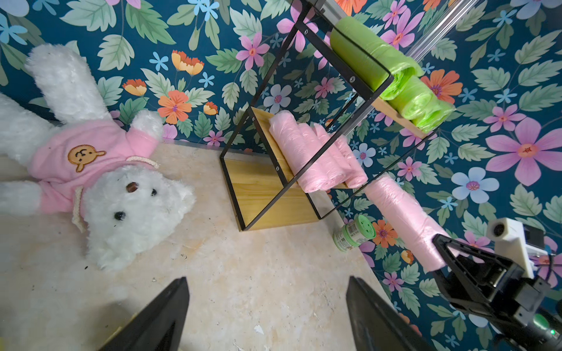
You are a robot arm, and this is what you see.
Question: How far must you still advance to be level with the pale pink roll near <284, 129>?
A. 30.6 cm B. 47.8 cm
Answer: A

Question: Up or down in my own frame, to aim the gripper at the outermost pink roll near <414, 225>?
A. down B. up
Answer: A

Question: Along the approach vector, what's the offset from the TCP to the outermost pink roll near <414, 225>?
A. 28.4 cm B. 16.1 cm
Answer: B

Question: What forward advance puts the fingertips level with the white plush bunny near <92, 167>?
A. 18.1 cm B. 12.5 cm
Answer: A

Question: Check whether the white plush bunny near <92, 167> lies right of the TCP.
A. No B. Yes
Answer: A

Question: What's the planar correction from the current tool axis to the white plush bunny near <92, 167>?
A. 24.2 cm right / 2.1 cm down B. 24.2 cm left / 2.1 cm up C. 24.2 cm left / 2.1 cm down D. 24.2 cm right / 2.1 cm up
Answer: C

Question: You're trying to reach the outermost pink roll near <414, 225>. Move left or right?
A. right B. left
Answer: A

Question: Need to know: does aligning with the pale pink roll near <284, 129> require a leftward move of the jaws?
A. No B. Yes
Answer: A

